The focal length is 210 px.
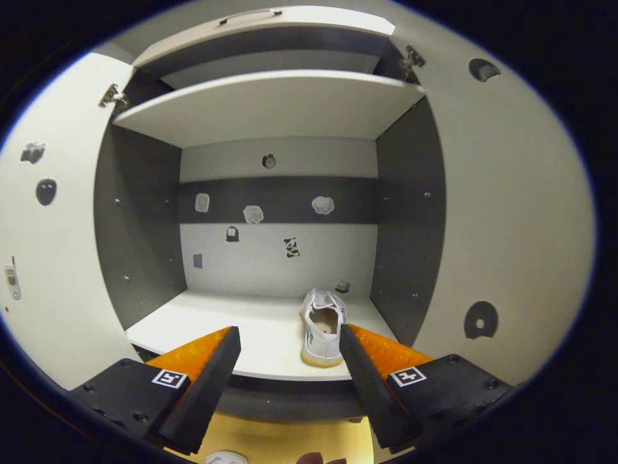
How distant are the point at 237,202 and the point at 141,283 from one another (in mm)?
309

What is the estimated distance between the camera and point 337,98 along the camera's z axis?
0.862ft

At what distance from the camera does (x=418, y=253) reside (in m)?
0.278

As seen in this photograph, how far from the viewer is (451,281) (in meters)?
0.191

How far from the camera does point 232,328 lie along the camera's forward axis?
0.431ft

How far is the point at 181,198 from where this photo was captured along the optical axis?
466 millimetres

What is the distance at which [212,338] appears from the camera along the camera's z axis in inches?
4.40

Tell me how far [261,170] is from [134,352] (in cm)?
53.8

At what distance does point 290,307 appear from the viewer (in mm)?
441

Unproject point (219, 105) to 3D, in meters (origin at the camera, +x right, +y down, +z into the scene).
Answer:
(-0.138, -0.238, 0.257)

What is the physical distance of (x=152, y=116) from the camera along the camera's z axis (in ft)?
0.737

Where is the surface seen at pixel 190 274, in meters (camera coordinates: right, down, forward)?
(-0.323, 0.134, 0.492)

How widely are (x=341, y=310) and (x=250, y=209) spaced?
0.327 metres

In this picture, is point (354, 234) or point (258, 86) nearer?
point (258, 86)

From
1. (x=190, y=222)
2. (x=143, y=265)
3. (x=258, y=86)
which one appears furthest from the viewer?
(x=190, y=222)

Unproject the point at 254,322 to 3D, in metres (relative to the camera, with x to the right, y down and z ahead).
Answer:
(-0.104, 0.202, 0.362)

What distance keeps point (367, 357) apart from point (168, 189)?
530mm

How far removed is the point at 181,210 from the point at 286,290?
365 millimetres

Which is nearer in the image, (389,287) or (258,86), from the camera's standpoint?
(258,86)

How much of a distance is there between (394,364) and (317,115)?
1.342 feet

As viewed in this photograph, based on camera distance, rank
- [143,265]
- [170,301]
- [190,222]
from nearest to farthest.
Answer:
[143,265], [170,301], [190,222]

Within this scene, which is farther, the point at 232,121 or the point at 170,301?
the point at 170,301

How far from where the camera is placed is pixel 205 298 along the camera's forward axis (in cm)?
45.0
